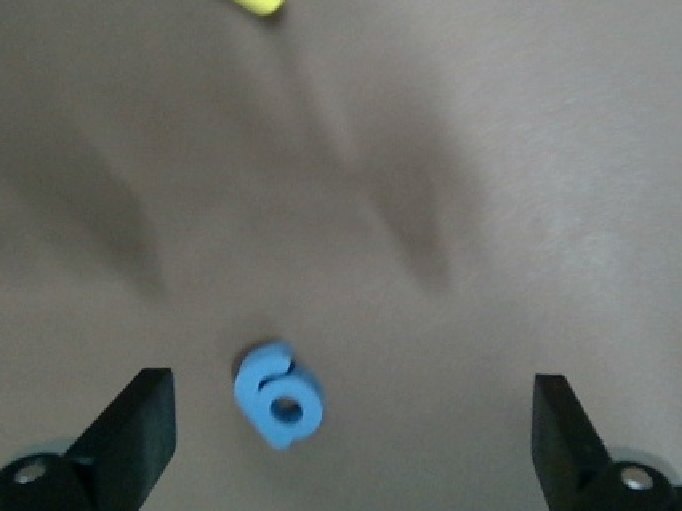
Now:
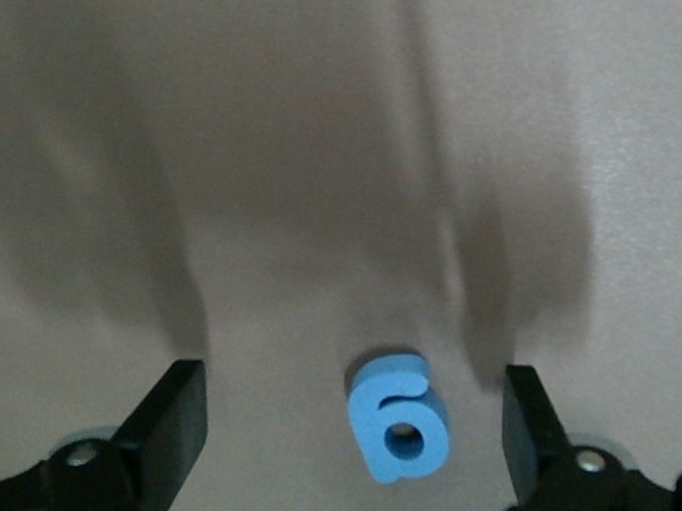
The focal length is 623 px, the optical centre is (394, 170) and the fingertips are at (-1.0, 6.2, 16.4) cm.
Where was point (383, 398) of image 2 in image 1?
[260, 380]
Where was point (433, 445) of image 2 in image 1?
[309, 410]
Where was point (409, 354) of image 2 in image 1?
[273, 343]
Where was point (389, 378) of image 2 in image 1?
[262, 364]
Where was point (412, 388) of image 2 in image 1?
[279, 367]
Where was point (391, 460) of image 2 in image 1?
[281, 429]
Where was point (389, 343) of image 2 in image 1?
[256, 337]
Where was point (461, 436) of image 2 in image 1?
[331, 398]
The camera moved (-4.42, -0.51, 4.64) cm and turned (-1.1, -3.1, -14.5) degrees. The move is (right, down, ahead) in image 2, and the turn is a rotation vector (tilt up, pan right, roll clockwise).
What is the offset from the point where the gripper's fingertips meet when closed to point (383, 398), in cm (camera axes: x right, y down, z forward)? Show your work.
Same point in image 1: (260, 380)
Lens distortion: small
With the camera's turn undone = (260, 380) rotated by (1.1, 3.1, 14.5) degrees = (249, 329)
Parallax in x = 249 - 383 = -134 px
Pixels from centre = 249 - 394 = -145 px
Depth = (focal length · move right - pixels from centre · move ahead) / parallax = (623 · (-4.42) - (-145) · 4.64) / (-134) = (-2753.66 - (-672.8)) / (-134) = -2080.86 / (-134) = 15.5 cm
Right of the camera = (x - centre x) · depth / focal length = (383 - 394) · 15.5 / 623 = -0.3 cm
Down from the camera = (y - centre y) · depth / focal length = (398 - 170) · 15.5 / 623 = 5.7 cm
Offset = (right, down, depth) - fingertips = (-0.3, 5.7, 15.5) - (-1.0, 6.2, 16.4) = (0.7, -0.5, -0.9) cm
Between the fingers? yes
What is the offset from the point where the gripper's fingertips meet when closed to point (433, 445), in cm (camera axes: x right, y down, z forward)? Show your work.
Same point in image 1: (309, 410)
Lens distortion: small
With the camera's turn undone = (309, 410) rotated by (1.1, 3.1, 14.5) degrees = (288, 370)
Parallax in x = 288 - 433 = -145 px
Pixels from centre = 288 - 394 = -106 px
Depth = (focal length · move right - pixels from centre · move ahead) / parallax = (623 · (-4.42) - (-106) · 4.64) / (-145) = (-2753.66 - (-491.84)) / (-145) = -2261.82 / (-145) = 15.6 cm
Right of the camera = (x - centre x) · depth / focal length = (433 - 394) · 15.6 / 623 = 1.0 cm
Down from the camera = (y - centre y) · depth / focal length = (445 - 170) · 15.6 / 623 = 6.9 cm
Offset = (right, down, depth) - fingertips = (1.0, 6.9, 15.6) - (-1.0, 6.2, 16.4) = (2.0, 0.7, -0.8) cm
Between the fingers? maybe
